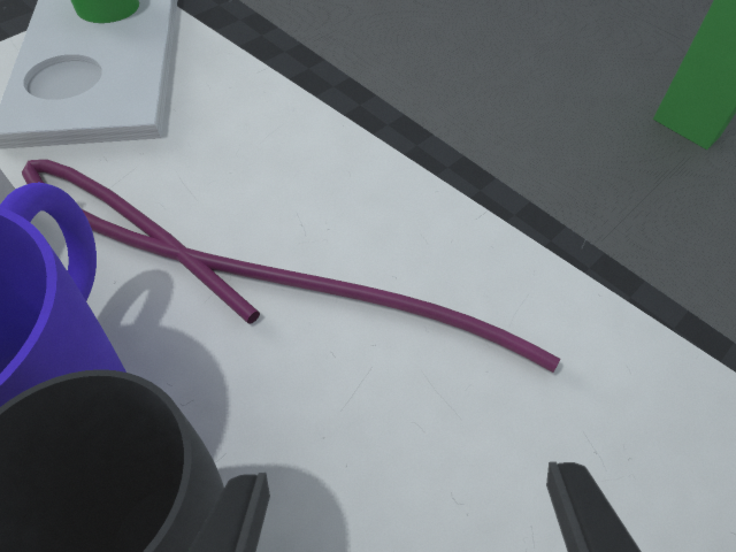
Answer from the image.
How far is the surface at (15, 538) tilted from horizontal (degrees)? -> 88
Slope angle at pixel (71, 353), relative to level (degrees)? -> 87
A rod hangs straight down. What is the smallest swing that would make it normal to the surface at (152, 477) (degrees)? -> 75
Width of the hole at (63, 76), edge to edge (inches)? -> 1.6
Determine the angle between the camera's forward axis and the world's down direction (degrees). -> 34
